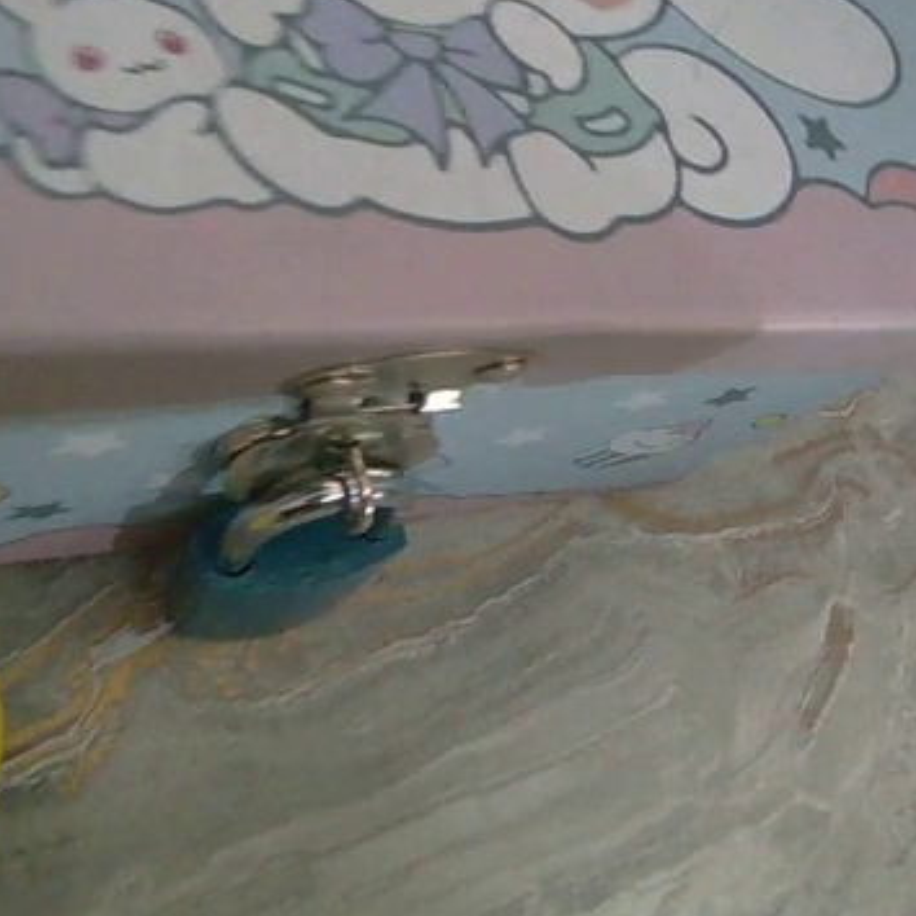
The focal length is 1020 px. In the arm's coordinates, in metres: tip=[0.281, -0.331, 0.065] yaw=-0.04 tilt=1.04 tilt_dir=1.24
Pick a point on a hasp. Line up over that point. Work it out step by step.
Hasp: pixel (389, 389)
Going straight down, the gripper lands at: (326, 759)
Error right in the picture ≈ -0.016 m, ignoring height (the point only appears right of the landing spot because of the viewpoint)
Error up in the picture ≈ 0.022 m
Picture right, in the arm's axes = (cos(yaw), sin(yaw)) = (cos(-0.04), sin(-0.04)) = (0.999, -0.040)
Picture up, in the arm's axes = (-sin(yaw), cos(yaw)) = (0.040, 0.999)
Move = error right × picture right + error up × picture up = -0.016 × (0.999, -0.040) + 0.022 × (0.040, 0.999) = (-0.015, 0.023) m
New position = tip + move = (0.281, -0.331) + (-0.015, 0.023) = (0.266, -0.308) m
Length of the move = √((-0.015)² + 0.023²) = 0.027 m
Lined up before moving (within 0.02 m)? 0.027 ≥ 0.02, so no
